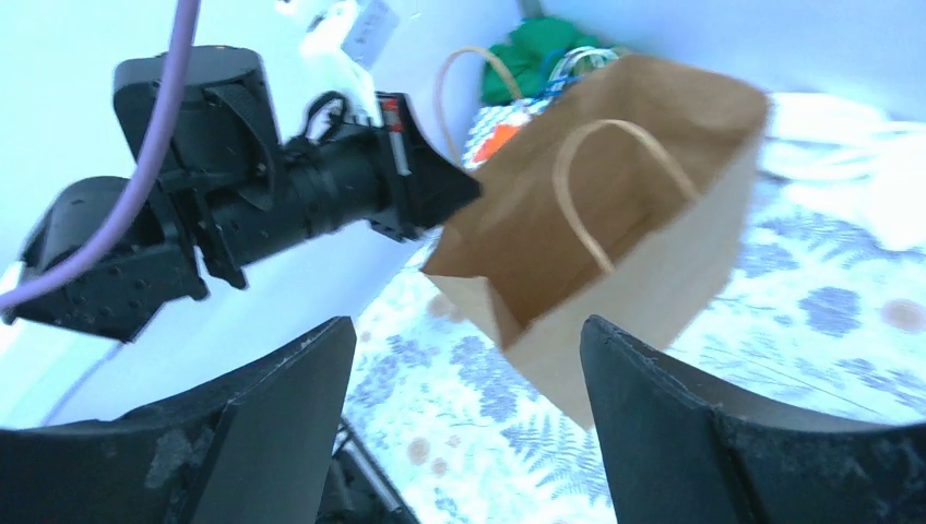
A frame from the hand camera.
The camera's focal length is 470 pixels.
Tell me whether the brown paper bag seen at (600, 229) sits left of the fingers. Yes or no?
No

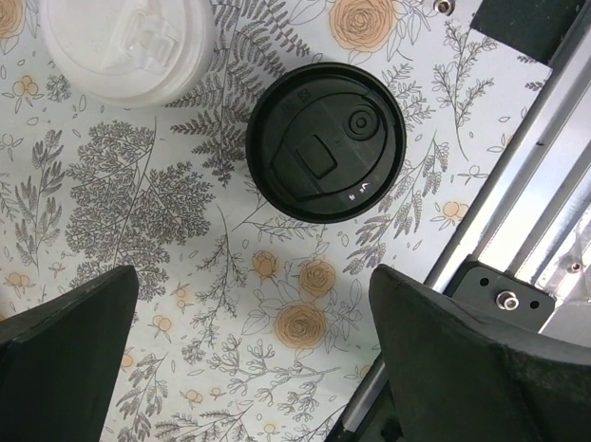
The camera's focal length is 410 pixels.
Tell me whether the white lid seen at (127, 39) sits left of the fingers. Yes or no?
Yes

